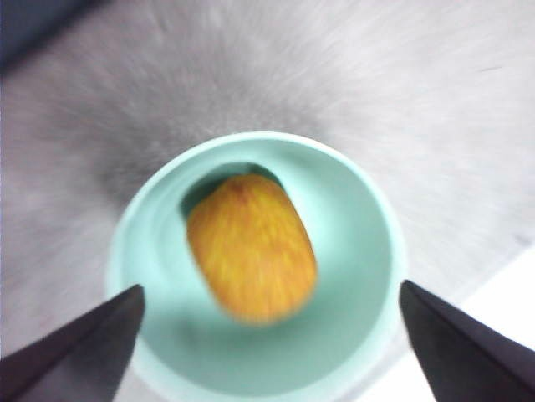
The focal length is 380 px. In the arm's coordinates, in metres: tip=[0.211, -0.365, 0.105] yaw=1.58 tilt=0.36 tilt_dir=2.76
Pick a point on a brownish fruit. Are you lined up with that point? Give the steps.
Brownish fruit: at (247, 239)
Spot straight below the gripper: (261, 266)
Gap right in the image ≈ -0.006 m
Gap up in the image ≈ 0.012 m
Image right, in the arm's axes = (cos(yaw), sin(yaw)) = (cos(1.58), sin(1.58)) = (-0.009, 1.000)
Image up, in the arm's axes = (-sin(yaw), cos(yaw)) = (-1.000, -0.009)
Move = gap right × image right + gap up × image up = -0.006 × (-0.009, 1.000) + 0.012 × (-1.000, -0.009) = (-0.012, -0.006) m
New position = tip + move = (0.211, -0.365) + (-0.012, -0.006) = (0.199, -0.371) m
Length of the move = √((-0.012)² + (-0.006)²) = 0.013 m
Lined up (within 0.02 m)? 0.013 < 0.02, so yes
